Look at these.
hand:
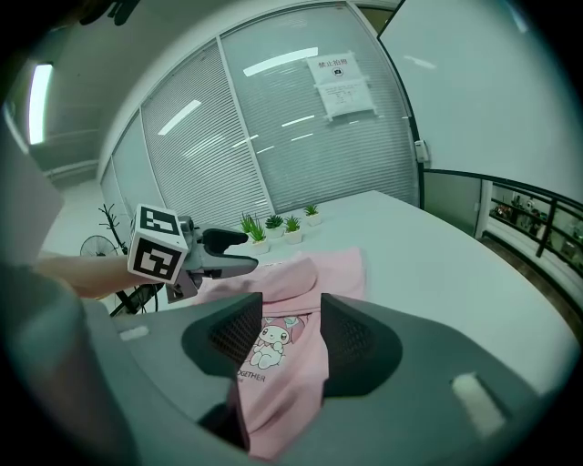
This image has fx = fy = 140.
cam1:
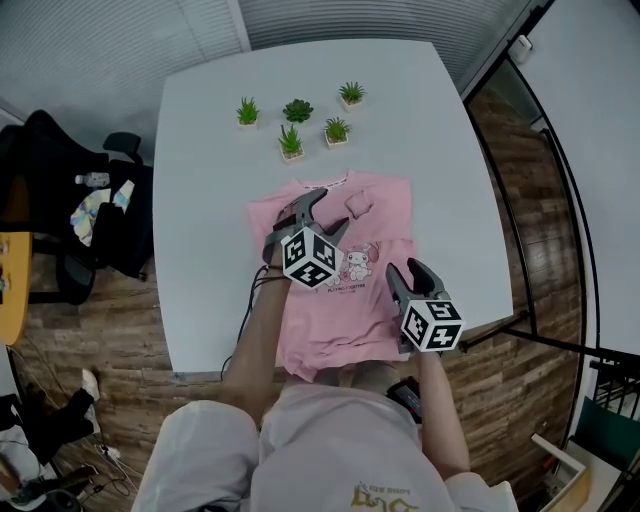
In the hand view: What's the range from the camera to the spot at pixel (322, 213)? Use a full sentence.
The distance from the camera to the spot at pixel (322, 213) is 66.2 centimetres.
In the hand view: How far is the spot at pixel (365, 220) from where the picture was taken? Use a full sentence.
The camera's distance to the spot at pixel (365, 220) comes out to 44.3 centimetres.
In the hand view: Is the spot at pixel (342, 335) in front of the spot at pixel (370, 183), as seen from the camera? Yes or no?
Yes
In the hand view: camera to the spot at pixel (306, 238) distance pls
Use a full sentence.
In camera coordinates, the spot at pixel (306, 238) has a depth of 46.7 centimetres.
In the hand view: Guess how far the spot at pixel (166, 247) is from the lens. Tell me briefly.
The depth at the spot at pixel (166, 247) is 12.1 centimetres.
